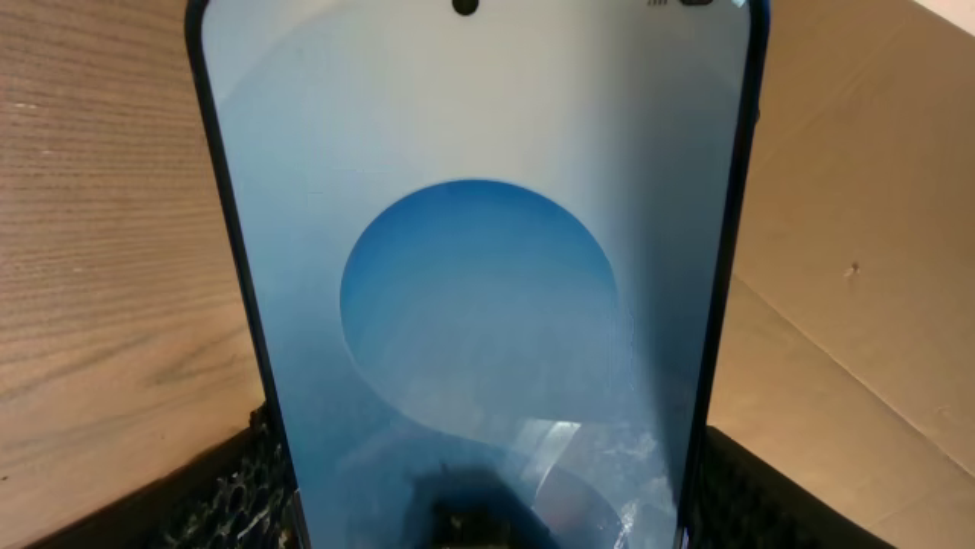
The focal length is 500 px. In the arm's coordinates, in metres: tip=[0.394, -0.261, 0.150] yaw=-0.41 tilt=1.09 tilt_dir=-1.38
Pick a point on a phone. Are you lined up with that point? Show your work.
Phone: at (482, 151)
Spot straight below the gripper: (486, 450)
Error right in the picture ≈ 0.030 m
Error up in the picture ≈ 0.038 m
Picture right, in the arm's axes = (cos(yaw), sin(yaw)) = (cos(-0.41), sin(-0.41)) = (0.917, -0.399)
Picture up, in the arm's axes = (-sin(yaw), cos(yaw)) = (0.399, 0.917)
Move = error right × picture right + error up × picture up = 0.030 × (0.917, -0.399) + 0.038 × (0.399, 0.917) = (0.043, 0.023) m
Goal = tip + move = (0.394, -0.261) + (0.043, 0.023) = (0.437, -0.238) m
Length of the move = √(0.043² + 0.023²) = 0.049 m
Lined up (within 0.02 m)? 0.049 ≥ 0.02, so no
